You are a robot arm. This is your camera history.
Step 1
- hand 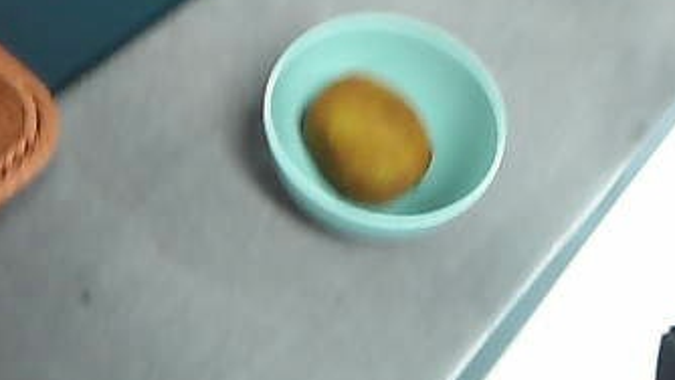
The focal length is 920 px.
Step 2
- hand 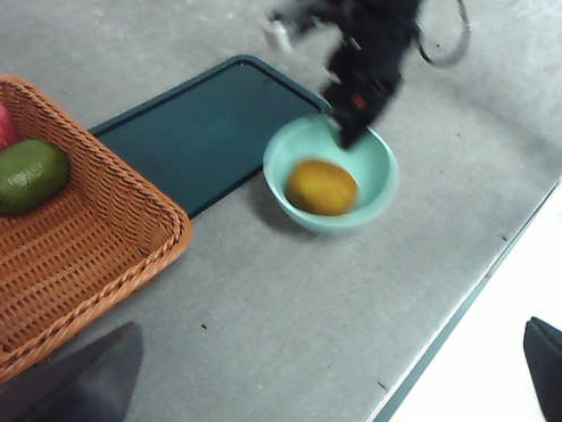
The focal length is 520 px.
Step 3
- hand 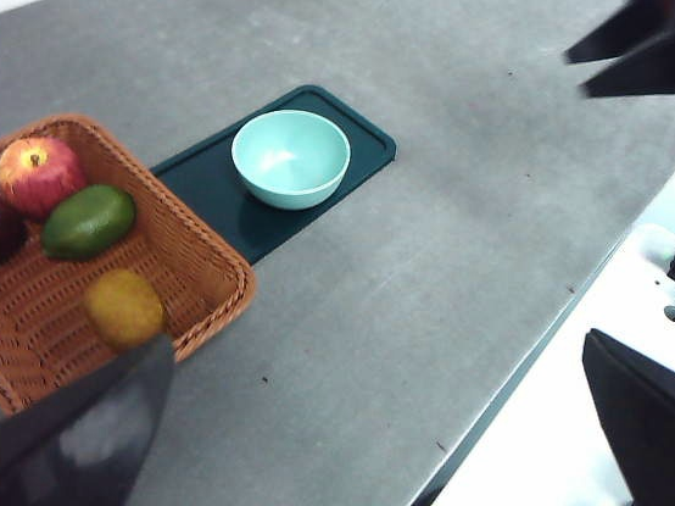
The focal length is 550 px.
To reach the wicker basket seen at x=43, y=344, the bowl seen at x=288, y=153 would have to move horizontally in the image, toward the left.
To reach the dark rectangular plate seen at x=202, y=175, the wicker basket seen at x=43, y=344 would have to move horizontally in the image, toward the right.
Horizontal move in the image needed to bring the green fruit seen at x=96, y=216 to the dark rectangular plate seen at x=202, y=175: right.
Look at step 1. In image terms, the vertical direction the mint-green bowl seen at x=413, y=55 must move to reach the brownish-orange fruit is down.
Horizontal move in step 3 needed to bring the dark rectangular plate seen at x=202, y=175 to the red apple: left.
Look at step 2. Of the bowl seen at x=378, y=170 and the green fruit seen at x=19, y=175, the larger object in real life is the bowl.
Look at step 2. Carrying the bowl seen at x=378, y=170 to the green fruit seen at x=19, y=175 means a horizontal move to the left in the frame.
